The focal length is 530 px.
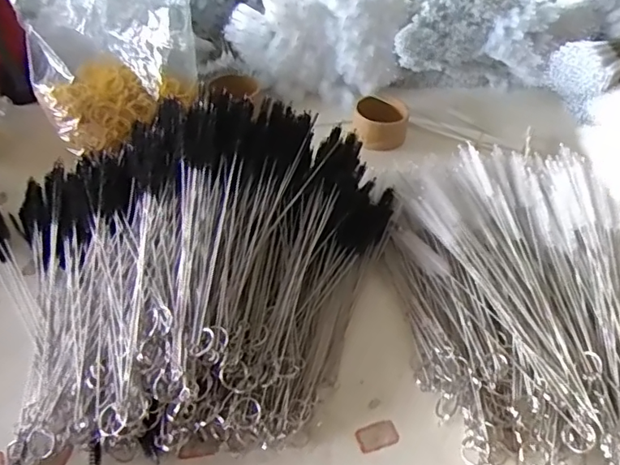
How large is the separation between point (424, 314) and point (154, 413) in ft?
0.90

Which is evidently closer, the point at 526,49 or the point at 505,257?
the point at 505,257

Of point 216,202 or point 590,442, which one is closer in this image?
point 590,442

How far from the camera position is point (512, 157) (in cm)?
61.8

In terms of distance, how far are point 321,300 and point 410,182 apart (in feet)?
0.63

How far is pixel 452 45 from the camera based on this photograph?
0.80 m

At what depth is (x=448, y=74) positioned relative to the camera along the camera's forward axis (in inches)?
33.62

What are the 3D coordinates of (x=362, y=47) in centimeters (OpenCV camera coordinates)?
(7.9, -27.7, 78.6)

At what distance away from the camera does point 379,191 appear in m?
0.66

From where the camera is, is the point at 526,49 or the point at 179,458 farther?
the point at 526,49

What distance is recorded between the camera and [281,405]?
0.46 meters

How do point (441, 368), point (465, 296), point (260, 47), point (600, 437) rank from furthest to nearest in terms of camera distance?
1. point (260, 47)
2. point (465, 296)
3. point (441, 368)
4. point (600, 437)

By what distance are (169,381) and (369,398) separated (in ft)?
0.60

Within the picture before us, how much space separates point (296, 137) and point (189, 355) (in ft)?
0.86

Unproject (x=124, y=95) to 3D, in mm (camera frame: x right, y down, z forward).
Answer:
(-246, -183, 716)

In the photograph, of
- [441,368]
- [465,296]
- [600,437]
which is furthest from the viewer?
[465,296]

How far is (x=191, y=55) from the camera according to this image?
0.74 meters

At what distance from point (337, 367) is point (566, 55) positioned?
22.97 inches

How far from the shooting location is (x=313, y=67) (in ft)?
2.66

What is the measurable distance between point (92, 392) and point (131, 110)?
392 mm

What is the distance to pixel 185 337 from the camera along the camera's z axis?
1.498 feet

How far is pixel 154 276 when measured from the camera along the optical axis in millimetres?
500

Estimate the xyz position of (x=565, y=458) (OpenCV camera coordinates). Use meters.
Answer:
(0.222, 0.196, 0.452)
